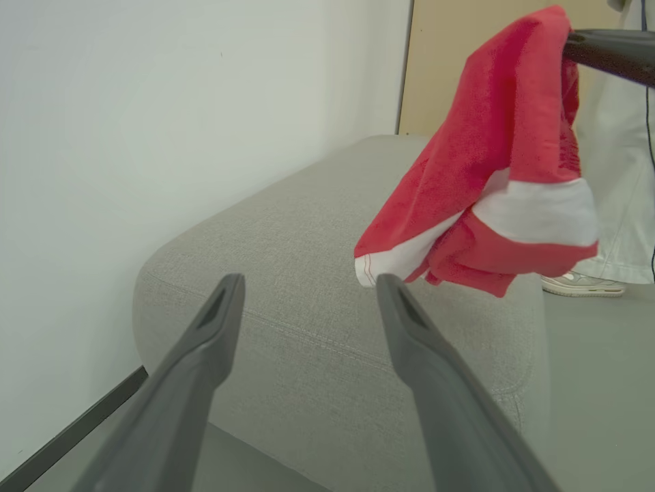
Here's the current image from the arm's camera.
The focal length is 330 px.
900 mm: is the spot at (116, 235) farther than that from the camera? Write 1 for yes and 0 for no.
0
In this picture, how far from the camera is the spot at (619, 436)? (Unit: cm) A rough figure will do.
62 cm
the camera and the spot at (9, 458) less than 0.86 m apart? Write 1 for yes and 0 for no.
1
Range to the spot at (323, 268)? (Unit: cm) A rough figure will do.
42 cm
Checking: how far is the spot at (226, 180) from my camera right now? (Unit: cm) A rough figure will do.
76 cm
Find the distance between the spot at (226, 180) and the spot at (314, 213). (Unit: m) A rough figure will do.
0.32 m
